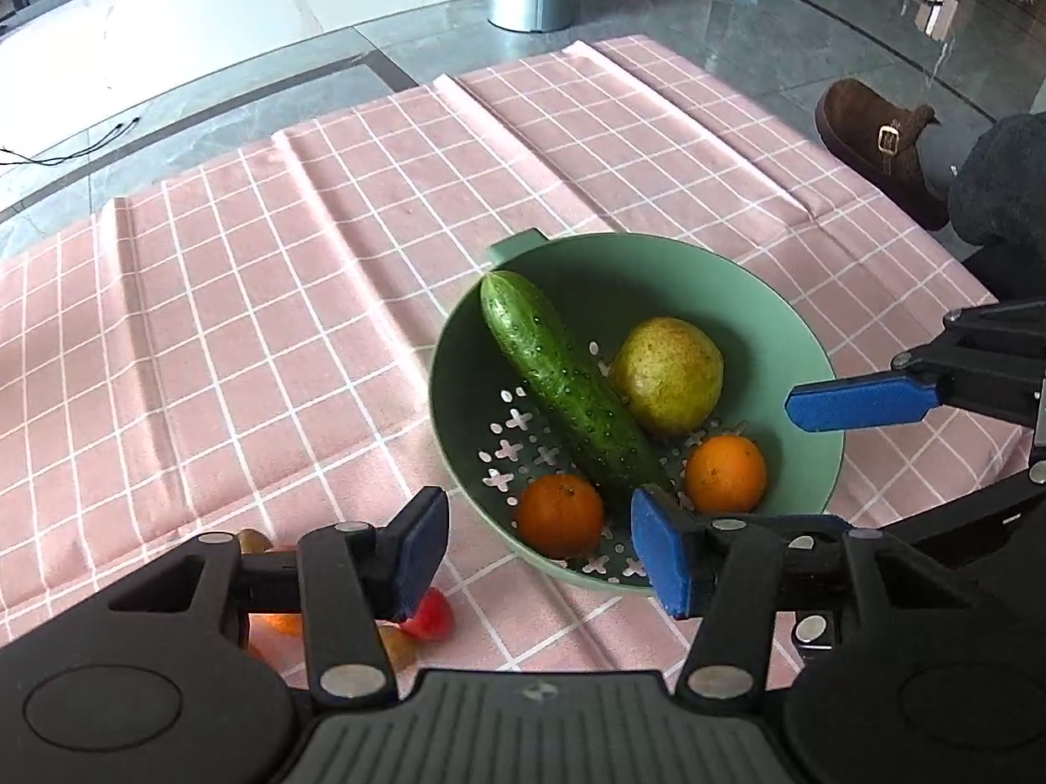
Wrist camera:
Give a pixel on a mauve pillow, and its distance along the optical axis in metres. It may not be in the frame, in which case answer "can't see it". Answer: can't see it
Point to the green colander bowl, then give the depth in metres. It may not be in the frame, in which case answer "can't see it". Answer: (805, 337), 0.302 metres
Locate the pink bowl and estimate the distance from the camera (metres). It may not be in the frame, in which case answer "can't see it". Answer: can't see it
